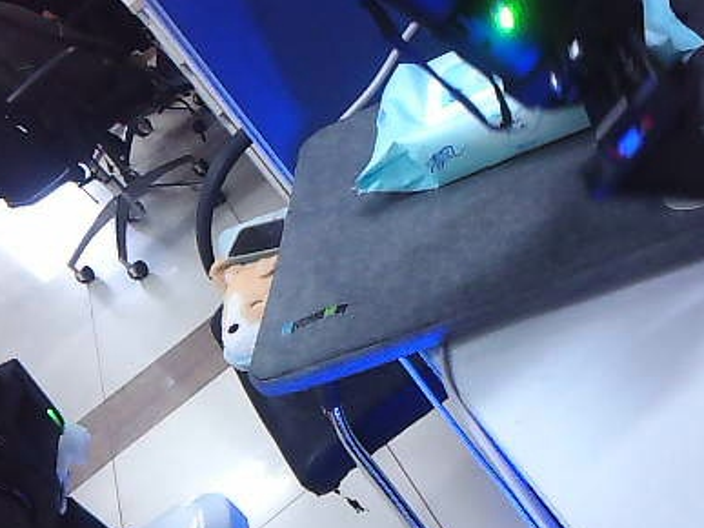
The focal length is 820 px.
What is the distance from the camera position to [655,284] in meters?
0.422

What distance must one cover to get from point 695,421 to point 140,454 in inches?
78.03

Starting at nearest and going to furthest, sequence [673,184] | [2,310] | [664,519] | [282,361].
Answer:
[664,519], [673,184], [282,361], [2,310]

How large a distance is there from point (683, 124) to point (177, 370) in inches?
83.87

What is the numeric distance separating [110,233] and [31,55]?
2.934 feet

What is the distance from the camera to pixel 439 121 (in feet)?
1.794

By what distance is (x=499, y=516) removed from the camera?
137.8cm

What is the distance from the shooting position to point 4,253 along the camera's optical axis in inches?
153.39

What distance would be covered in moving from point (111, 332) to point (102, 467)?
2.005 feet

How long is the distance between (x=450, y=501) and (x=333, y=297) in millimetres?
1029

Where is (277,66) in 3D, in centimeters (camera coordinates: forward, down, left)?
(71.5, -16.5, 6.2)

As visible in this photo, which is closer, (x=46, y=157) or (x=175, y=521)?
(x=175, y=521)

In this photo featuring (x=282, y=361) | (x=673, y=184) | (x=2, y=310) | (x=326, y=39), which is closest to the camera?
(x=673, y=184)

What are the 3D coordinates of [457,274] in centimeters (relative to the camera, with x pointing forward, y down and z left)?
(48.5, 0.6, -6.2)

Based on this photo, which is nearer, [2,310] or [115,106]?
[115,106]

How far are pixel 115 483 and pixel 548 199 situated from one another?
188.1 cm

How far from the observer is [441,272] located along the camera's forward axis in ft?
1.626

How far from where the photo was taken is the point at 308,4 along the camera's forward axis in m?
0.705

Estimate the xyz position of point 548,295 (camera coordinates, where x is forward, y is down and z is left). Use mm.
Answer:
(440, 17, -106)

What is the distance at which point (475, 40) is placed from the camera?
36.2 cm

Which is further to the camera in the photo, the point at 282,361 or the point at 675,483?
the point at 282,361

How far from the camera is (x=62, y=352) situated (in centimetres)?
281.4

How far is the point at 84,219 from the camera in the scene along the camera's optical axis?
363.1cm
